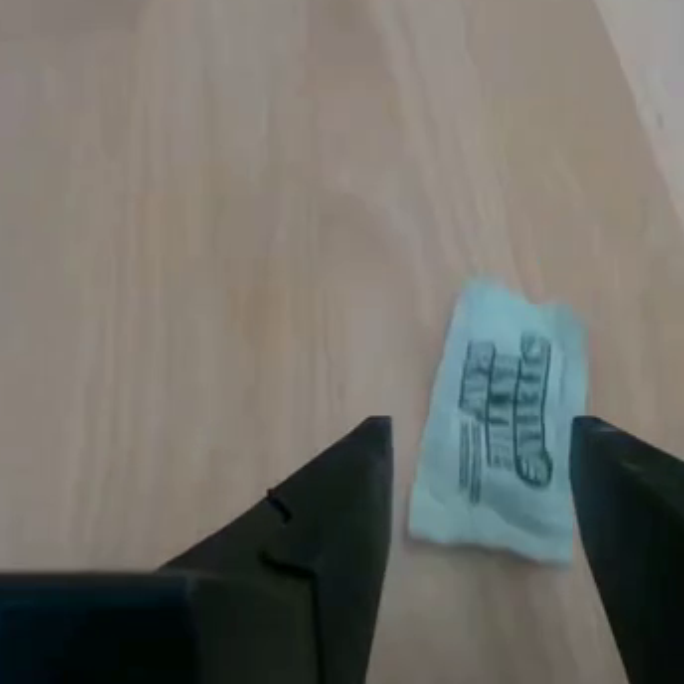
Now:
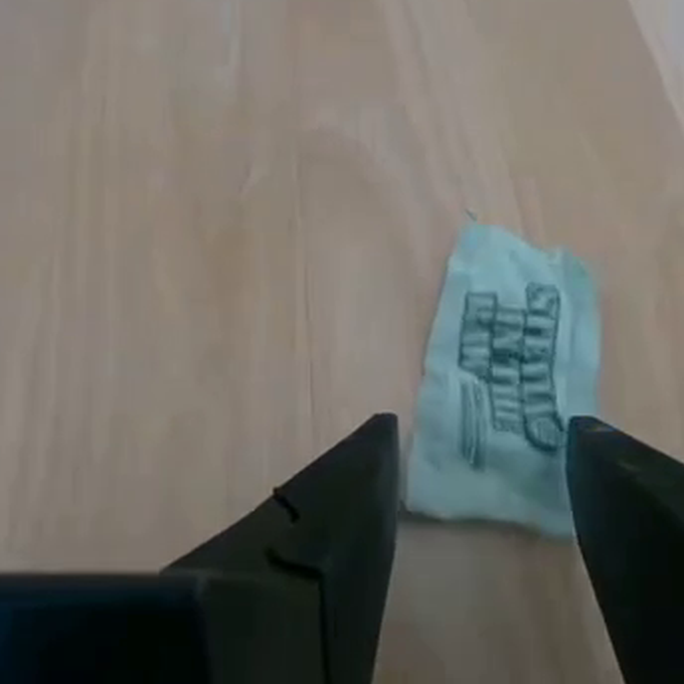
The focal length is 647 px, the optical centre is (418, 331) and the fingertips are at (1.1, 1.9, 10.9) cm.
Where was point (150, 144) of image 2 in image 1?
[188, 209]
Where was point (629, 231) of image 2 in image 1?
[616, 283]
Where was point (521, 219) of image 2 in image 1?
[519, 276]
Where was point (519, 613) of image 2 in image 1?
[510, 634]
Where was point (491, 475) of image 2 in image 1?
[486, 506]
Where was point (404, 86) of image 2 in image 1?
[414, 152]
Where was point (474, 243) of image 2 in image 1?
[475, 296]
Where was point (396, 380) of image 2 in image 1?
[404, 421]
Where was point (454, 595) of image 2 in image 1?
[451, 614]
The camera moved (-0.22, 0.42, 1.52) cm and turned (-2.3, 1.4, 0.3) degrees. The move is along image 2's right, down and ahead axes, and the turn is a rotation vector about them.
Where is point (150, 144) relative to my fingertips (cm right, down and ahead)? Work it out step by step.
Match in image 1: (188, 209)
Lens distortion: small
With the camera's turn undone = (188, 209) rotated by (2.3, -1.4, -0.3) degrees = (167, 182)
Disparity in y = 182 − 144 = 38 px
Pixels from centre = 182 − 331 = -149 px
Depth = (focal length × move down − pixels from centre × move ahead) / disparity = (647 × 0.42 − (-149) × 1.52) / 38 = (271.74 − (-226.48)) / 38 = 498.22 / 38 = 13.1 cm
Right of the camera = (x − centre x) × depth / focal length = (150 − 418) × 13.1 / 647 = -5.4 cm
Down from the camera = (y − centre y) × depth / focal length = (144 − 331) × 13.1 / 647 = -3.8 cm
Offset = (right, down, depth) − fingertips = (-5.4, -3.8, 13.1) − (1.1, 1.9, 10.9) = (-6.5, -5.7, 2.2) cm
Would the fingertips close on that exact spot? no
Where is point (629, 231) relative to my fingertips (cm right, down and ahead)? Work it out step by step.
Match in image 1: (616, 283)
Lens distortion: small
With the camera's turn undone = (616, 283) rotated by (2.3, -1.4, -0.3) degrees = (599, 256)
Disparity in x = 599 − 629 = -30 px
Pixels from centre = 599 − 418 = 181 px
Depth = (focal length × move right − pixels from centre × move ahead) / disparity = (647 × (-0.22) − 181 × 1.52) / (-30) = (-142.34 − 275.12) / (-30) = -417.46 / (-30) = 13.9 cm
Right of the camera = (x − centre x) × depth / focal length = (629 − 418) × 13.9 / 647 = 4.5 cm
Down from the camera = (y − centre y) × depth / focal length = (231 − 331) × 13.9 / 647 = -2.1 cm
Offset = (right, down, depth) − fingertips = (4.5, -2.1, 13.9) − (1.1, 1.9, 10.9) = (3.4, -4.0, 3.0) cm
Would the fingertips close on that exact spot? no
